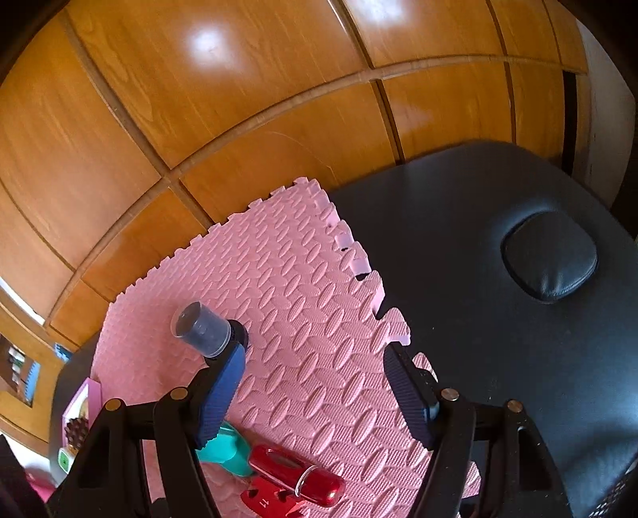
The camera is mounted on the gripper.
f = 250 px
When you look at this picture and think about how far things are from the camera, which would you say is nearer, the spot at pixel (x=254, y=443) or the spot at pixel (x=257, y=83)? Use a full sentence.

For the spot at pixel (x=254, y=443) versus the spot at pixel (x=257, y=83), closer to the camera is the spot at pixel (x=254, y=443).

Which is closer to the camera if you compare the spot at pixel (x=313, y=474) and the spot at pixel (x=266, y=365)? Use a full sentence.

The spot at pixel (x=313, y=474) and the spot at pixel (x=266, y=365) differ in depth, and the closer of them is the spot at pixel (x=313, y=474).

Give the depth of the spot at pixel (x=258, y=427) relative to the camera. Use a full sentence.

Seen from the camera, the spot at pixel (x=258, y=427) lies at a depth of 0.174 m.

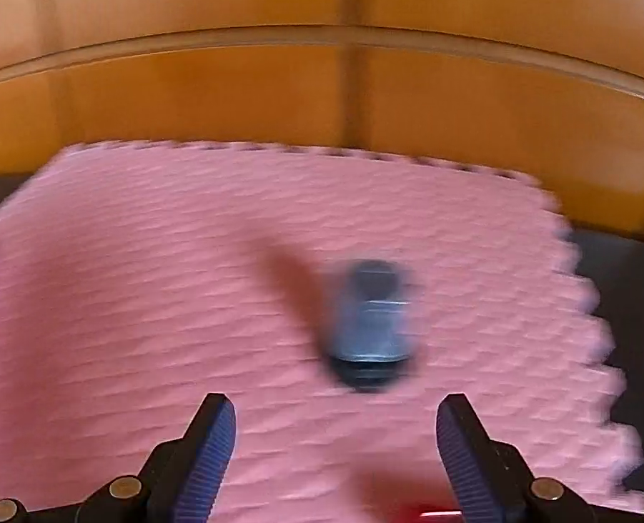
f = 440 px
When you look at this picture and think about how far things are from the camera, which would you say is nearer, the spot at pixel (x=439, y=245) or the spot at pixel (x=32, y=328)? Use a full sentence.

For the spot at pixel (x=439, y=245) versus the spot at pixel (x=32, y=328), closer to the camera is the spot at pixel (x=32, y=328).

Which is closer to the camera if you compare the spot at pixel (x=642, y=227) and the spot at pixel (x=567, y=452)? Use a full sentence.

The spot at pixel (x=642, y=227) and the spot at pixel (x=567, y=452) differ in depth, and the closer of them is the spot at pixel (x=567, y=452).

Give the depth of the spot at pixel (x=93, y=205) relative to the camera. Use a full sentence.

Seen from the camera, the spot at pixel (x=93, y=205) lies at a depth of 0.392 m.

